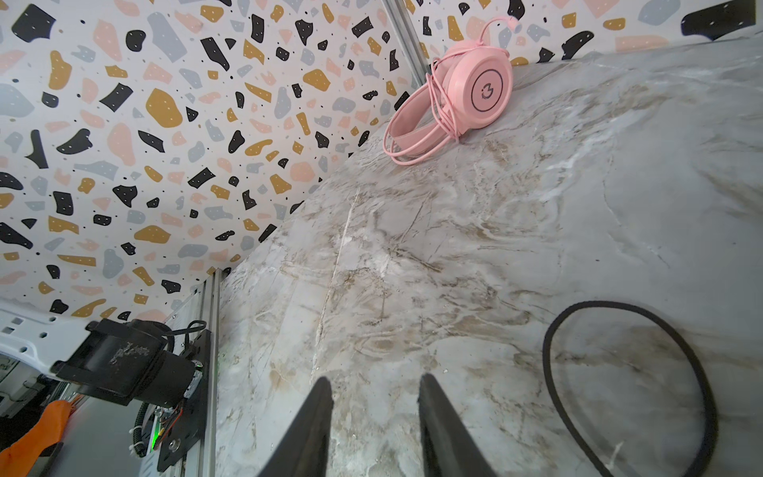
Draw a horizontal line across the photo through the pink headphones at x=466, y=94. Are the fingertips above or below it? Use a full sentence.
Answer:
In the photo, the fingertips are below the pink headphones at x=466, y=94.
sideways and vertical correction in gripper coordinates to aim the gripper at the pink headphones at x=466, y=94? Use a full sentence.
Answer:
Move the gripper 5 inches to the right and 3 inches up.
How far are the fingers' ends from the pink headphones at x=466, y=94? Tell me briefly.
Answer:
approx 15 inches
